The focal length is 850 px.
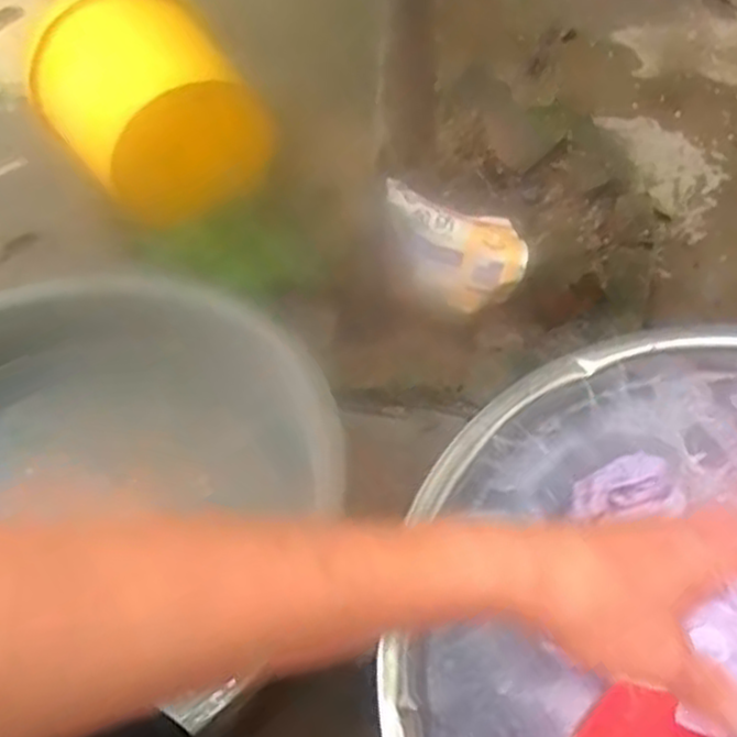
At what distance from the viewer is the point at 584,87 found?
4.374 ft

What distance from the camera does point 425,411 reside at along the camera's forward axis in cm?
95.5

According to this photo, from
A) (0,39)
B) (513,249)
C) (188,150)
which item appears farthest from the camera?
(0,39)

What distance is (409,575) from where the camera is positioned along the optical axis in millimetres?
301

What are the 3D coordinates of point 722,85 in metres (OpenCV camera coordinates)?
(0.582, -0.466, 1.338)

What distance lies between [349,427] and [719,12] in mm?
1082

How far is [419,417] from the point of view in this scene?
954 mm

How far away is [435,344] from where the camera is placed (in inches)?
37.92

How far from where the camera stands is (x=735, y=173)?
3.929 ft

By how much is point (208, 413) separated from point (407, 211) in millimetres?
322

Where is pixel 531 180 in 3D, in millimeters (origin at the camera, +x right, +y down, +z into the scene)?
(228, -262, 1163)

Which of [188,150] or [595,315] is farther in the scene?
[188,150]

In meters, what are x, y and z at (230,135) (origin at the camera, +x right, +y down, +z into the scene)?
(-0.187, -0.318, 1.161)

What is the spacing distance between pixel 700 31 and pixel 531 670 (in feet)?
4.018

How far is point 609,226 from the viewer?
43.66 inches

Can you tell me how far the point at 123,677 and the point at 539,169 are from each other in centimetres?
102.1

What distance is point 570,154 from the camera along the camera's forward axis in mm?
1194

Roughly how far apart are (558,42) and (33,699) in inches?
55.91

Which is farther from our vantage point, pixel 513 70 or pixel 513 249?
pixel 513 70

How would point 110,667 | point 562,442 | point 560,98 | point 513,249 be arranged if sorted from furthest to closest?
point 560,98 → point 513,249 → point 562,442 → point 110,667

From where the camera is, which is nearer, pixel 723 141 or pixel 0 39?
pixel 723 141

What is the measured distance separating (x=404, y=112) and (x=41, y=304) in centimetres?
55.7

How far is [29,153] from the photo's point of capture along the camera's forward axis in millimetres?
1328
